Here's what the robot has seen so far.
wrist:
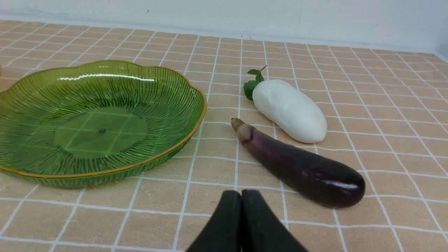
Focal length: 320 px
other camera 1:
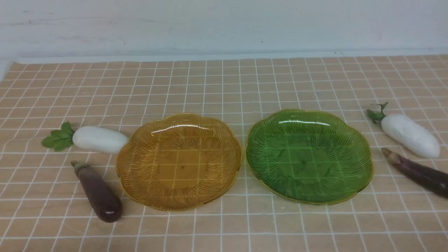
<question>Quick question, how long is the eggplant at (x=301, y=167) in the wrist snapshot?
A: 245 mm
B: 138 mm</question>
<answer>B</answer>
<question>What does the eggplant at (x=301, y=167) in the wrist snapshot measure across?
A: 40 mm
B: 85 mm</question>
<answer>A</answer>
